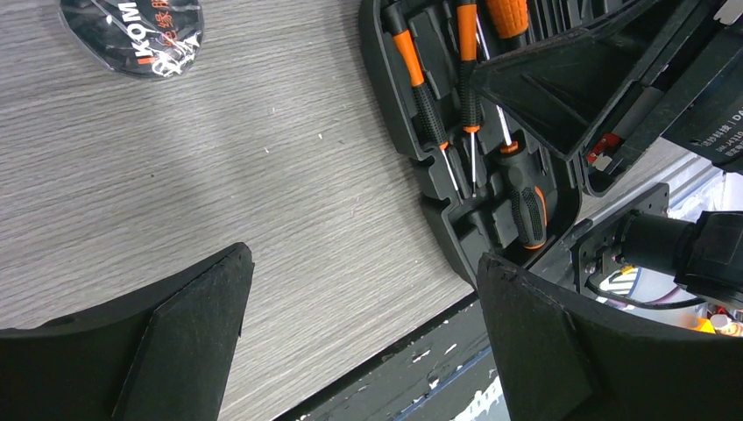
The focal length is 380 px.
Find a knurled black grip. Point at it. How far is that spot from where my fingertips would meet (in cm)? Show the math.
Where the fingertips would meet: pixel (363, 258), depth ≈ 14.9 cm
Knurled black grip: pixel (429, 116), depth ≈ 24.3 cm
Ahead = object depth - fingertip depth = 24.3 - 14.9 = 9.4 cm
Right of the fingertips ≈ 4.1 cm
Down from the fingertips ≈ -7.9 cm
Distance = sqrt(ahead^2 + right^2 + down^2) = sqrt(9.4^2 + 4.1^2 + (-7.9)^2) = 12.9 cm
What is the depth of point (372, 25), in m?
0.210
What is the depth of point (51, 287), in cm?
17.9
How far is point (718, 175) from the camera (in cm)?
59.2
